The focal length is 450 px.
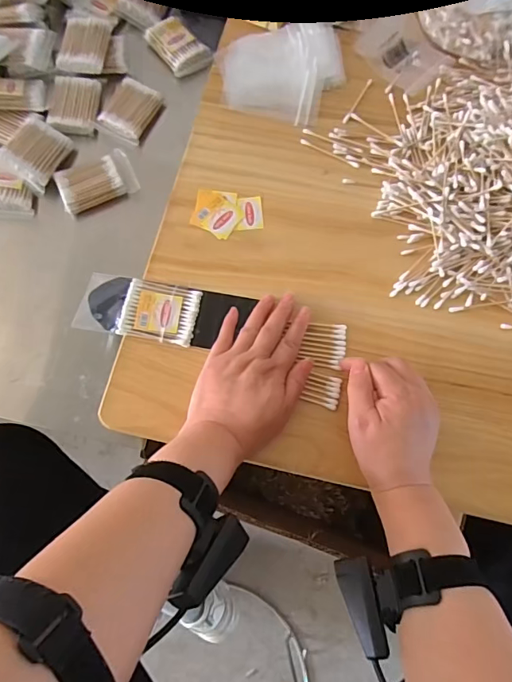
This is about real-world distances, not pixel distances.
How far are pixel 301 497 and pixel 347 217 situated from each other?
484 mm

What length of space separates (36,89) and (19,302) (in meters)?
0.271

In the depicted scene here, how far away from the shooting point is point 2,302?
0.523 m

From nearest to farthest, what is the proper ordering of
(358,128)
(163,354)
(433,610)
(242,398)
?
(433,610), (242,398), (163,354), (358,128)

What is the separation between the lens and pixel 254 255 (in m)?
0.489

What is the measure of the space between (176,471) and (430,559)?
0.642ft

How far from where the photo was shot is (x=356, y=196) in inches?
19.92

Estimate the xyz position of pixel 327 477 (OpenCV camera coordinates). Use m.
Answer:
(0.068, 0.128, 0.427)

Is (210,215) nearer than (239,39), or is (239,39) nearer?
(210,215)

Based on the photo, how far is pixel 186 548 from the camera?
1.004 ft

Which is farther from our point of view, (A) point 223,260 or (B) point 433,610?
(A) point 223,260

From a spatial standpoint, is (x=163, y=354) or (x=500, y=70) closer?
(x=163, y=354)

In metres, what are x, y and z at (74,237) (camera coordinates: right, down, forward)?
(-0.213, -0.122, 0.534)

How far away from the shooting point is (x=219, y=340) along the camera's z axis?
44.8 cm

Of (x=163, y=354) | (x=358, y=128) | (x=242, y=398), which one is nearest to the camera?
(x=242, y=398)

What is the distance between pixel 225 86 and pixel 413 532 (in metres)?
0.507

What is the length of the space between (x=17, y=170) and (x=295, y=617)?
0.858 metres

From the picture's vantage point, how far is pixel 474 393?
45.0cm

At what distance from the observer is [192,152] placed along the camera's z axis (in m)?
0.520

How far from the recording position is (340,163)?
0.515 metres

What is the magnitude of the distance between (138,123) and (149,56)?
11.9cm

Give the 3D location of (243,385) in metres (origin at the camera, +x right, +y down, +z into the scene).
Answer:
(-0.011, 0.040, 0.409)

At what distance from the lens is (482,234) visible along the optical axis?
470mm
